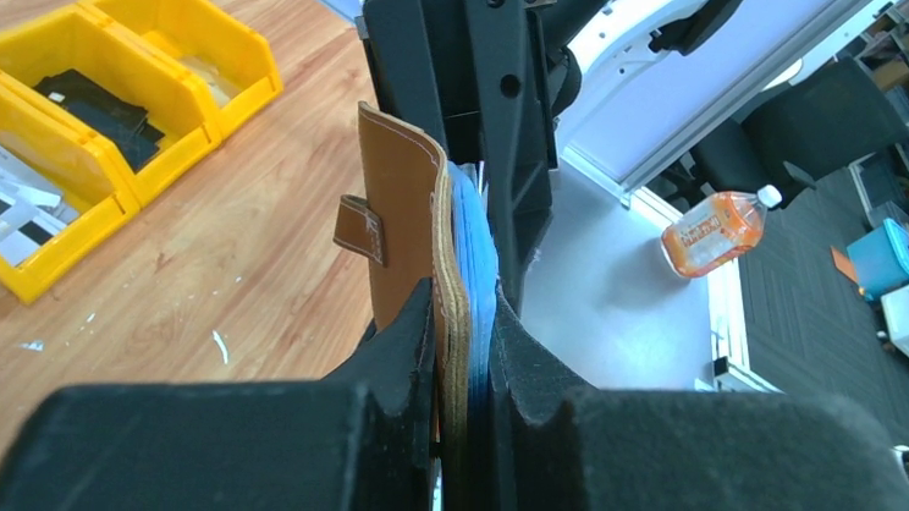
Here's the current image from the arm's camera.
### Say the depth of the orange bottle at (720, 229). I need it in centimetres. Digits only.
84.3

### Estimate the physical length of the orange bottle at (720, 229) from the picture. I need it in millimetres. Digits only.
201

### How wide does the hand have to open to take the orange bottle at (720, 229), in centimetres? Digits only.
10.3

